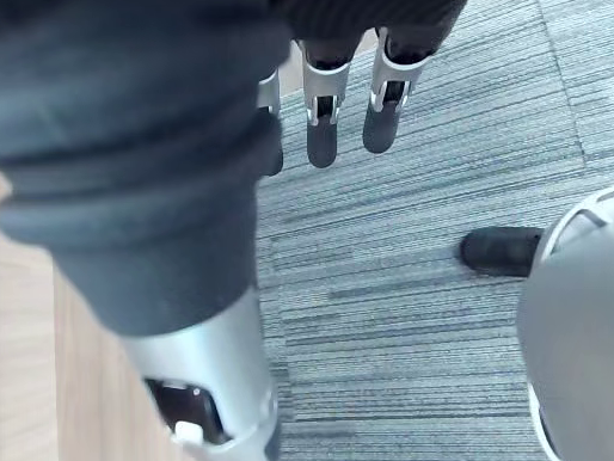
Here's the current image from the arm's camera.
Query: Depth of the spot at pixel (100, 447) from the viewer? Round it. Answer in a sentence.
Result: Measured from the camera, the spot at pixel (100, 447) is 61 centimeters away.
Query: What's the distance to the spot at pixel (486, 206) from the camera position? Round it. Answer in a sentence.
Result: Seen from the camera, the spot at pixel (486, 206) lies at a depth of 56 centimeters.
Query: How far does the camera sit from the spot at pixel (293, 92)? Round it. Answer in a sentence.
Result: In this image, the depth of the spot at pixel (293, 92) is roughly 68 centimeters.
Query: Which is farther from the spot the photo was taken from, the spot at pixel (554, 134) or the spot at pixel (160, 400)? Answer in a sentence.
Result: Of the spot at pixel (554, 134) and the spot at pixel (160, 400), the more remote from the camera is the spot at pixel (554, 134).
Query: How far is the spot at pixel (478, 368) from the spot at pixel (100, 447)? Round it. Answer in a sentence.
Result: The distance of the spot at pixel (478, 368) from the spot at pixel (100, 447) is about 65 centimeters.
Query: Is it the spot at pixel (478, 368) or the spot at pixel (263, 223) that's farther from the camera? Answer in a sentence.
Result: Given the spot at pixel (478, 368) and the spot at pixel (263, 223), the farther one from the lens is the spot at pixel (263, 223).
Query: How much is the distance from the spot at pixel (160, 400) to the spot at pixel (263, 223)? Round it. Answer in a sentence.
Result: The real-world distance between the spot at pixel (160, 400) and the spot at pixel (263, 223) is approximately 60 centimeters.
